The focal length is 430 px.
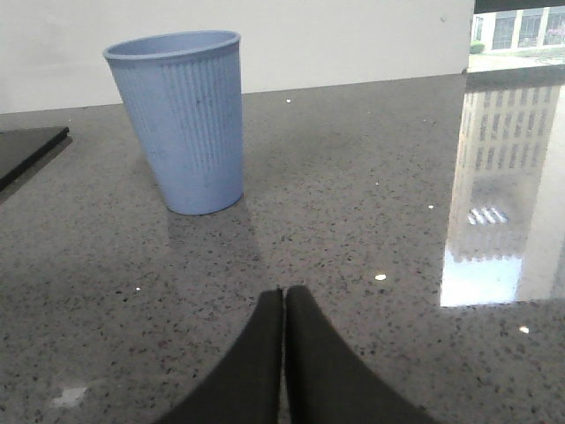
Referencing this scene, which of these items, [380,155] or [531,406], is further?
[380,155]

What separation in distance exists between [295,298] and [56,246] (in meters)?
0.227

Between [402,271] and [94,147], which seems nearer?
[402,271]

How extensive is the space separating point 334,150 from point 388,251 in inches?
6.01

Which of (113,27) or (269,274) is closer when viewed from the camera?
(269,274)

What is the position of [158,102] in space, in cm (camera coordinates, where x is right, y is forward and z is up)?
(-7.2, 24.6, 5.7)

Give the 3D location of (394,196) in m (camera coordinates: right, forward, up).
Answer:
(0.074, 0.296, 0.004)

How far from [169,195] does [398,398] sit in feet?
0.814

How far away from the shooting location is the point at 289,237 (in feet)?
0.858

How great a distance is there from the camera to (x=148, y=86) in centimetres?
24.1

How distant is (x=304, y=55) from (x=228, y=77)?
0.310 metres

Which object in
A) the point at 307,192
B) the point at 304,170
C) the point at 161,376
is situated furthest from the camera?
the point at 304,170

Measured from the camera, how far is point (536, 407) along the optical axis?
154mm

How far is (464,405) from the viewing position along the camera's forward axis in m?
0.157

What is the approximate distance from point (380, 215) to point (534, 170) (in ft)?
0.422

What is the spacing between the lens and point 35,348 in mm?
200

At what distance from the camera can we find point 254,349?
0.077 m

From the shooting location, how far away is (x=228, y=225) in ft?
0.918

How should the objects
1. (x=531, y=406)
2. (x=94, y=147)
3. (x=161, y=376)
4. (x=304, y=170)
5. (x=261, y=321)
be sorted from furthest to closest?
(x=94, y=147)
(x=304, y=170)
(x=161, y=376)
(x=531, y=406)
(x=261, y=321)

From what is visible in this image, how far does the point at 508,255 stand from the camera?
23.1 cm

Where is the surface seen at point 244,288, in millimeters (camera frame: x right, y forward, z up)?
(-21, 224, -44)

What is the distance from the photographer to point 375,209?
0.283 m

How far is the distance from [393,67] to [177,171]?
37.2 centimetres
